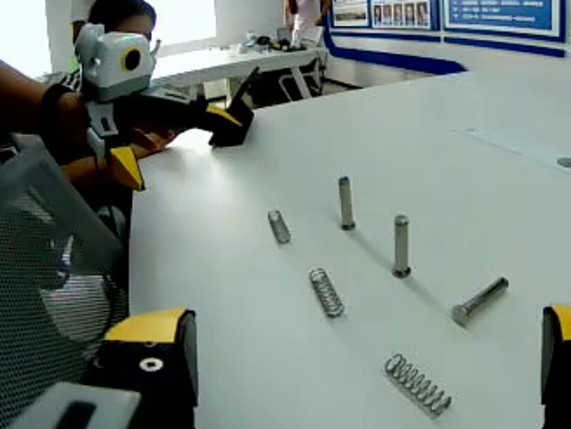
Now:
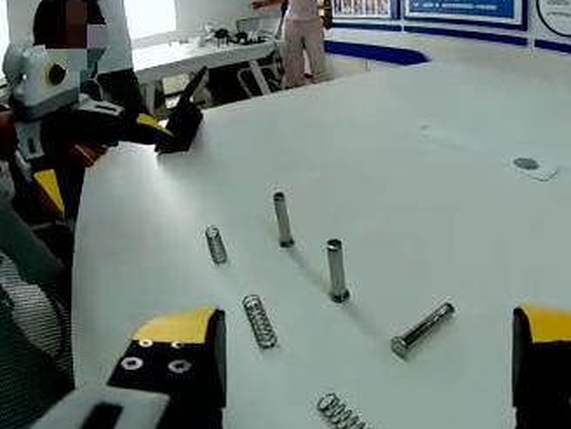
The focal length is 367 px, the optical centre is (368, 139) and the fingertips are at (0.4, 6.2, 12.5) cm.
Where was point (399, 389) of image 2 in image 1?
[460, 354]
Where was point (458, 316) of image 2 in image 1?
[511, 291]
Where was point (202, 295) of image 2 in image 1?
[266, 272]
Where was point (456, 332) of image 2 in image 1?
[510, 305]
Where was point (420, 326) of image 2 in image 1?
[479, 297]
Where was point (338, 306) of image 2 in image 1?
[400, 280]
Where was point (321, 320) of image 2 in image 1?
[384, 292]
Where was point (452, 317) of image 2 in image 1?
[506, 291]
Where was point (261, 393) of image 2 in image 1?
[327, 358]
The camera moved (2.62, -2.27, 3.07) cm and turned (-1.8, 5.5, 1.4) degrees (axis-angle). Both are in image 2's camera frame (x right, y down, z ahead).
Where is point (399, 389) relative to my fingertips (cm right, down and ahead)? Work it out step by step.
In image 1: (460, 354)
Lens distortion: too large to triangulate
Estimated depth: about 20.2 cm
Right of the camera: about 2.0 cm
Down from the camera: about 16.6 cm
Offset = (right, down, depth) - fingertips = (2.0, 16.6, 20.2) - (0.4, 6.2, 12.5) = (1.6, 10.4, 7.7) cm
Would closing now pinch that exact spot? no
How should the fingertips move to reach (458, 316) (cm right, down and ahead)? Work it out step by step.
In image 1: (511, 291)
Lens distortion: noticeable, but triangulation still works here
Without the rotation = (511, 291) rotated by (1.8, -5.5, -1.4) degrees = (474, 270)
Disparity in y = 270 - 316 = -46 px
Pixels from centre = 270 - 139 = 131 px
Depth = (focal length * move down - pixels from centre * move ahead) / disparity = (367 * (-2.27) - 131 * 3.07) / (-46) = (-833.09 - 402.17) / (-46) = -1235.26 / (-46) = 26.9 cm
Right of the camera: about 7.4 cm
Down from the camera: about 14.4 cm
Offset = (right, down, depth) - fingertips = (7.4, 14.4, 26.9) - (0.4, 6.2, 12.5) = (7.0, 8.2, 14.4) cm
Would closing now pinch that exact spot? no
